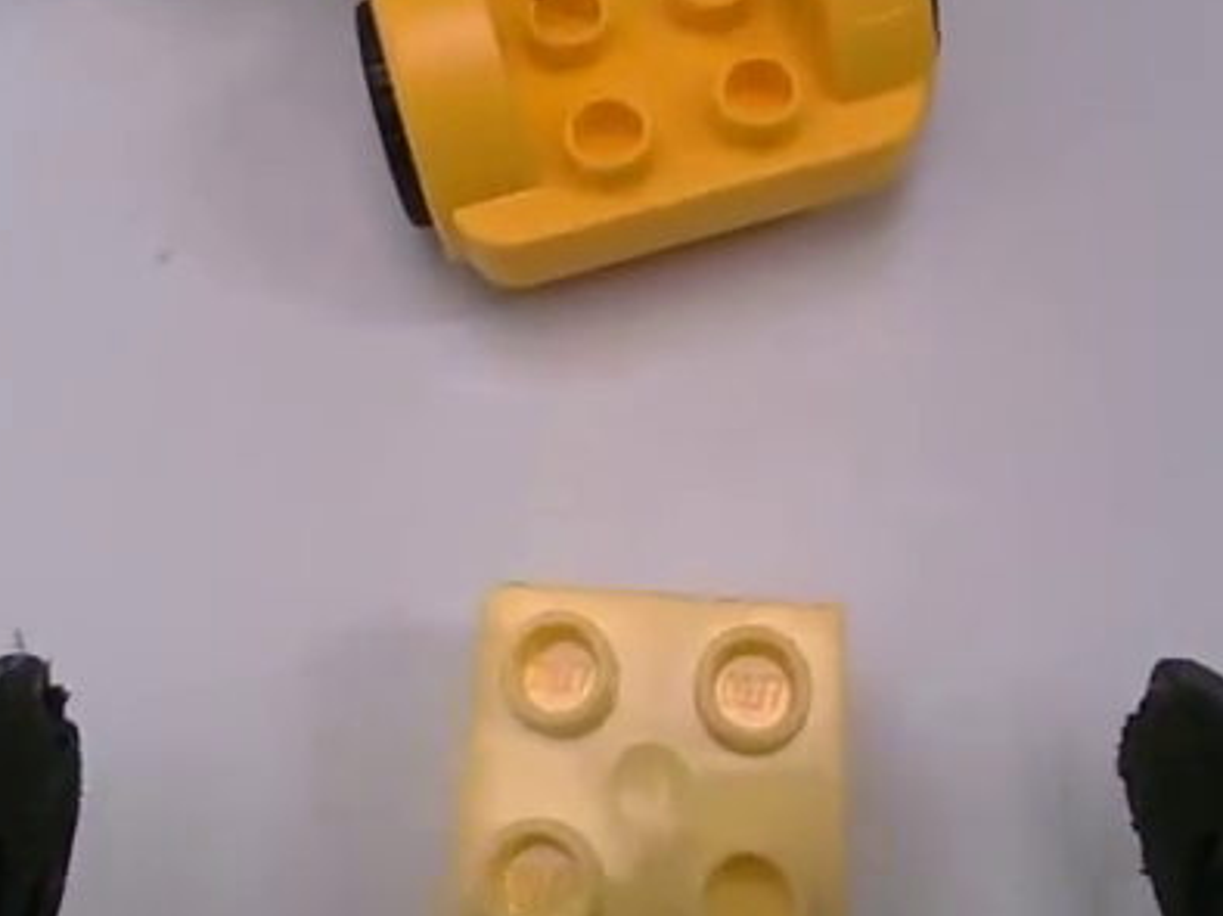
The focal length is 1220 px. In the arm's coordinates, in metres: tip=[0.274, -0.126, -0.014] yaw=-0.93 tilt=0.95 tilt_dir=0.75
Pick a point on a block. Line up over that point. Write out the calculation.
Block: pixel (650, 808)
Going straight down, the gripper lands at: (597, 736)
Error right in the picture ~ 0.004 m
Error up in the picture ~ -0.006 m
Picture right, in the arm's axes = (cos(yaw), sin(yaw)) = (cos(-0.93), sin(-0.93)) = (0.598, -0.802)
Picture up, in the arm's axes = (-sin(yaw), cos(yaw)) = (0.802, 0.598)
Move = error right * picture right + error up * picture up = 0.004 * (0.598, -0.802) + (-0.006) * (0.802, 0.598) = (-0.002, -0.007) m
Target = tip + move = (0.274, -0.126) + (-0.002, -0.007) = (0.272, -0.133) m
Distance to move = sqrt((-0.002)**2 + (-0.007)**2) = 0.007 m
Lined up before the move (within 0.02 m)? 0.007 < 0.02, so yes
